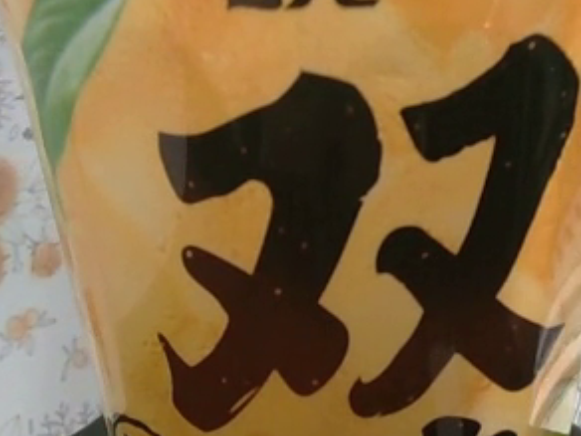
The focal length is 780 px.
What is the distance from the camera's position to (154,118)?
66 mm

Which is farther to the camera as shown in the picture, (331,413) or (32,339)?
(32,339)

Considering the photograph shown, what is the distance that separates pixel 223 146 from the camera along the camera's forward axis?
0.214 feet

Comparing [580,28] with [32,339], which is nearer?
[580,28]

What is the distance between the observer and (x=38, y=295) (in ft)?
1.354

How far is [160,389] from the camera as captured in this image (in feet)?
0.252

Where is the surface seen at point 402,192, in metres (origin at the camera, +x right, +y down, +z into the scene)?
(0.010, -0.002, 0.066)

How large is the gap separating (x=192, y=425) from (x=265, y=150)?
0.098 feet

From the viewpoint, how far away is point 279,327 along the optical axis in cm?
7.1

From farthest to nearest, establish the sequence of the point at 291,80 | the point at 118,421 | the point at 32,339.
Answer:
the point at 32,339
the point at 118,421
the point at 291,80

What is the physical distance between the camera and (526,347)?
7.5cm

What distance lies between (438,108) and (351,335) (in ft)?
0.071

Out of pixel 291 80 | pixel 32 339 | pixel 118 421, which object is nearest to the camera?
pixel 291 80

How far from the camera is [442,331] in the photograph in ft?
0.233

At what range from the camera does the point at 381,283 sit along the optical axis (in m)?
0.069

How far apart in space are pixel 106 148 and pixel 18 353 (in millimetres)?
369

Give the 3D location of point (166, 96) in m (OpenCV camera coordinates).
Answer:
(-0.010, -0.010, 0.065)

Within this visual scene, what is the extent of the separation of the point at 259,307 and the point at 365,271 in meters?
0.010

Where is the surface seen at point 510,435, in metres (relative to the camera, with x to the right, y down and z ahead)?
(0.023, 0.023, 0.078)

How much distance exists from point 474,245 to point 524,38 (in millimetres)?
18

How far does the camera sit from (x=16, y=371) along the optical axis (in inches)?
15.95

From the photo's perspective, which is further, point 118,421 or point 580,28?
point 118,421

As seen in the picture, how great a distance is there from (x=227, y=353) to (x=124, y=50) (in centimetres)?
2.8
